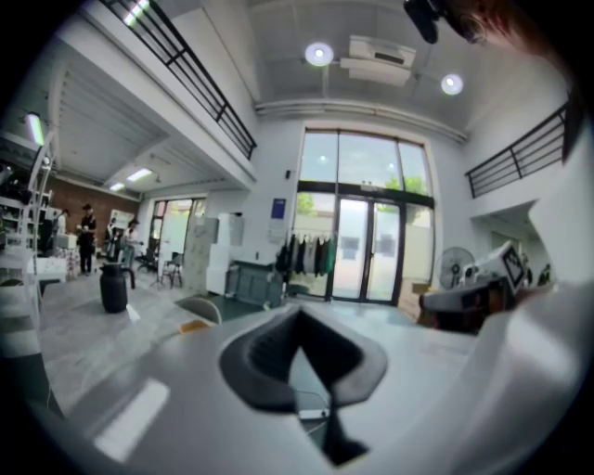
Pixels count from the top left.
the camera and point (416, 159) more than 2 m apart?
yes
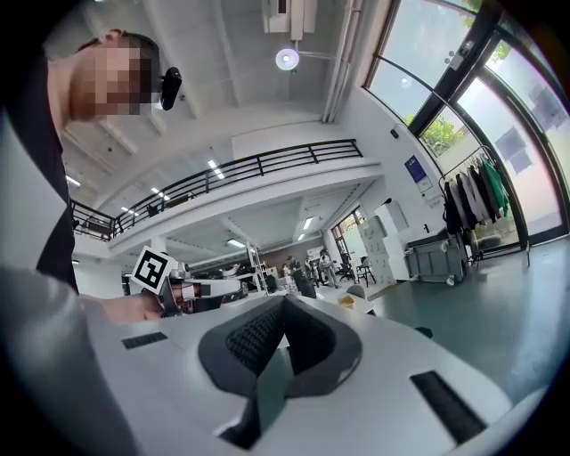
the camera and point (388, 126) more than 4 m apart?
no
